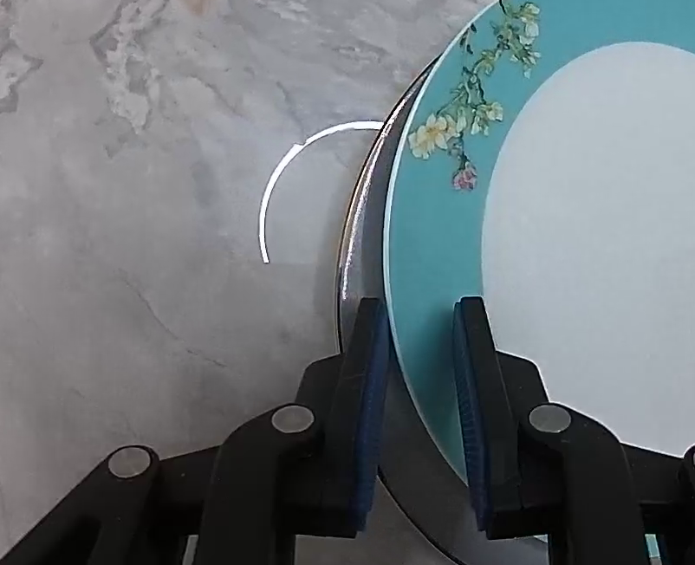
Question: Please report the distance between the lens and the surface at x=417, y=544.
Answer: 149mm.

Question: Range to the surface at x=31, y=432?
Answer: 140mm.

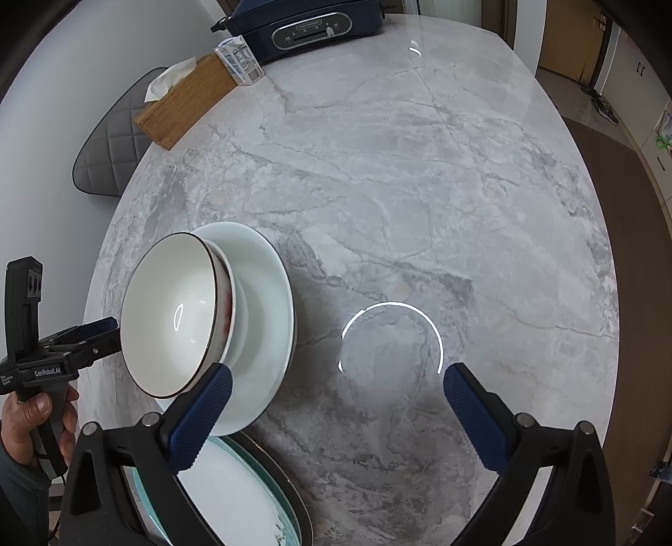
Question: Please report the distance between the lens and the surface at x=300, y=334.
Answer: 205mm.

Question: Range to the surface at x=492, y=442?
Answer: 62mm.

